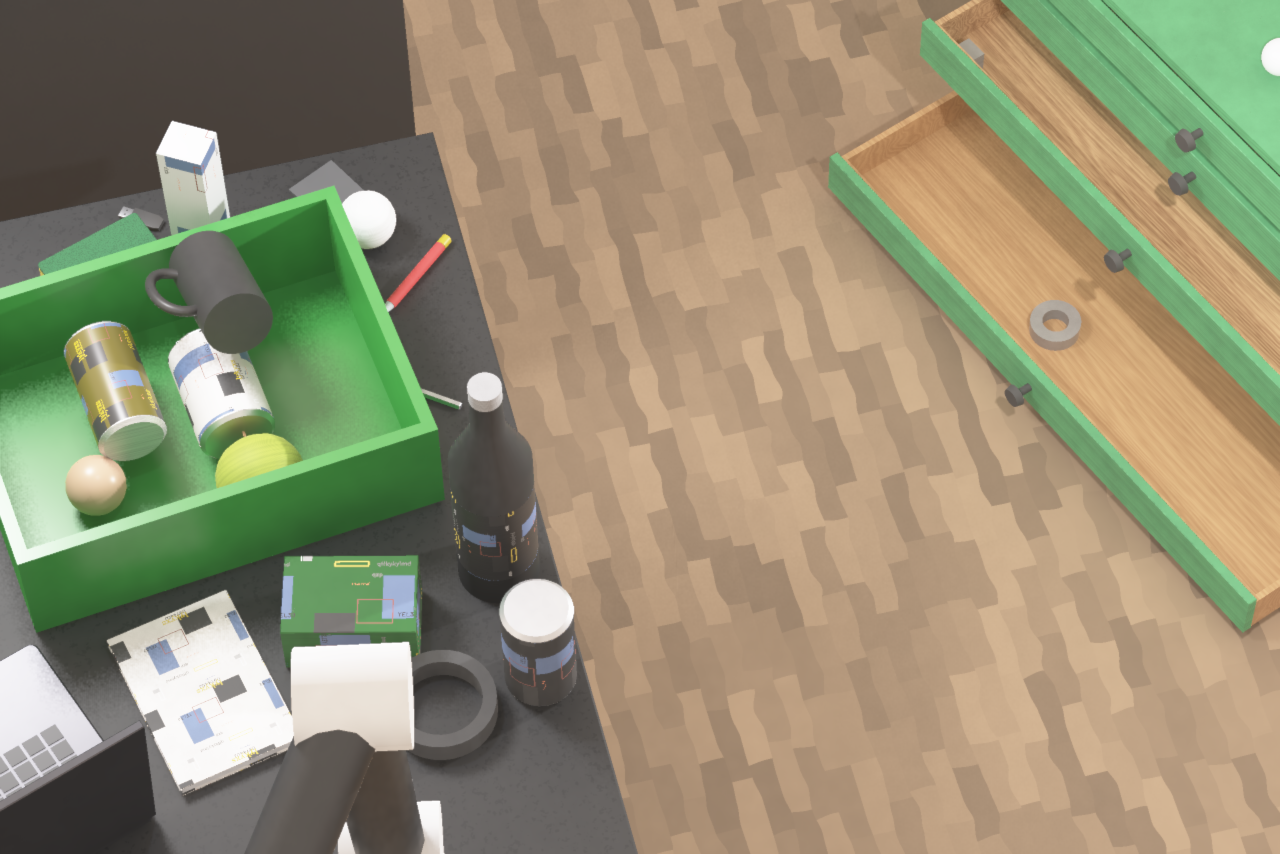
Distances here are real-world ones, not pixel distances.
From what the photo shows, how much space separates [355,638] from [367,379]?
1.054ft

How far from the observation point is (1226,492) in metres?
4.666

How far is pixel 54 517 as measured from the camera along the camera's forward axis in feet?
12.302

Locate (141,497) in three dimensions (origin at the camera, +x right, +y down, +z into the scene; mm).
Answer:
(-470, 66, 3761)

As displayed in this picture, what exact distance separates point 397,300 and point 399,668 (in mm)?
970

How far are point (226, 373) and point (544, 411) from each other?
1049 millimetres

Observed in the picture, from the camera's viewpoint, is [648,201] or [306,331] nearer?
[306,331]

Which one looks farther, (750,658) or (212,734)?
(750,658)

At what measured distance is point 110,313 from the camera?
3826 mm

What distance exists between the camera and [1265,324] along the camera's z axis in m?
4.600

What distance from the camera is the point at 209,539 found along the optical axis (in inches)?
144.32

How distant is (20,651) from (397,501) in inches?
14.74

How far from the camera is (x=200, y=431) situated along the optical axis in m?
3.737

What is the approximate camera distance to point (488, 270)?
16.001 ft

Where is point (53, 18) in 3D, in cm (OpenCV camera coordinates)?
(-59.0, -41.1, 401.6)

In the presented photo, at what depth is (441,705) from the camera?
11.929 ft

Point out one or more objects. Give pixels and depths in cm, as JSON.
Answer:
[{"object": "mug", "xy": [215, 292], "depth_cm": 370.4}, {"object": "can", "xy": [538, 642], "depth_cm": 353.5}]

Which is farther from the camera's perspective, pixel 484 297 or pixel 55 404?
pixel 484 297
